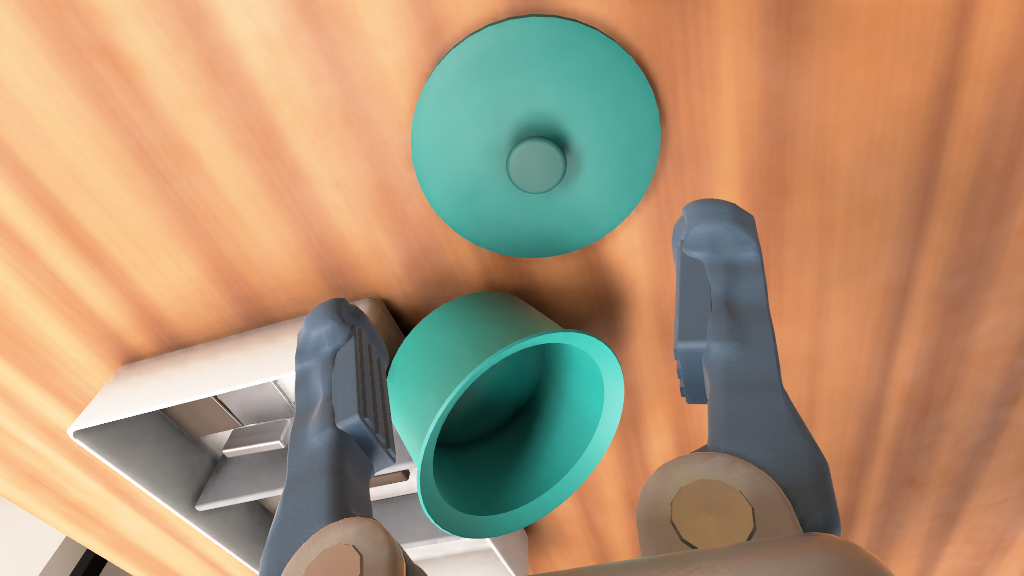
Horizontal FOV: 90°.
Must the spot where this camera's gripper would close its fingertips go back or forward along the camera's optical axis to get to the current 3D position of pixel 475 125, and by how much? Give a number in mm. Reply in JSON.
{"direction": "forward", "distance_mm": 93}

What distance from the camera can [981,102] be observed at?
0.718 feet

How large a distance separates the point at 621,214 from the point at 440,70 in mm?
104

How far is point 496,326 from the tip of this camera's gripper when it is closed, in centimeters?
10.8

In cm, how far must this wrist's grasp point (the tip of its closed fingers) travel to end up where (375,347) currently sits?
3.7

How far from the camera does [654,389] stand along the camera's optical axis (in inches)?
12.93

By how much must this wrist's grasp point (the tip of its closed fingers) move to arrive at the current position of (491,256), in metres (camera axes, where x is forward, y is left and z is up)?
(0.143, 0.012, 0.016)

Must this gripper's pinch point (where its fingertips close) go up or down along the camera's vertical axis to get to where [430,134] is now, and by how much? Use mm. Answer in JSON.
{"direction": "up", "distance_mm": 66}

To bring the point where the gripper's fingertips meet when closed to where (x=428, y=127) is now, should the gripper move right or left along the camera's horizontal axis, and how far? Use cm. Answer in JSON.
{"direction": "left", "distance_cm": 3.7}

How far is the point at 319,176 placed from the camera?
0.785ft

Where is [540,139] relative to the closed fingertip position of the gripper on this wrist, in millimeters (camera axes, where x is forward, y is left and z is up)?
(86, -10, 60)

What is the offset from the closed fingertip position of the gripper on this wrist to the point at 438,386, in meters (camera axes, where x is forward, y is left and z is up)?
(0.093, 0.033, -0.042)

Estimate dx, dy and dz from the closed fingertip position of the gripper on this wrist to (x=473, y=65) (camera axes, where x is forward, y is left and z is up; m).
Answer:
(0.079, 0.017, 0.088)

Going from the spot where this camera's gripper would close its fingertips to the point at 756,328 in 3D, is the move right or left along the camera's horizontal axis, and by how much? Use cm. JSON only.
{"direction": "right", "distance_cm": 3.8}

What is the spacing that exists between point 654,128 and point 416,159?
0.104 meters

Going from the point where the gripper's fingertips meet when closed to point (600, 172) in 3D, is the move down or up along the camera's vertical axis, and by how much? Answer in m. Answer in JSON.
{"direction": "up", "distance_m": 0.052}

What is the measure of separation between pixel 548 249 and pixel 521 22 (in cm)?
10.3

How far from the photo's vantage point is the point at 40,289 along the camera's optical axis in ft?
0.916

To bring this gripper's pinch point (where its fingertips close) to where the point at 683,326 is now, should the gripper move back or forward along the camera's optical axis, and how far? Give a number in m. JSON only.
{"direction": "back", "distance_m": 0.037}

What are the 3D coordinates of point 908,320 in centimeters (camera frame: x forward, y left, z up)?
(29.3, -22.8, -1.9)
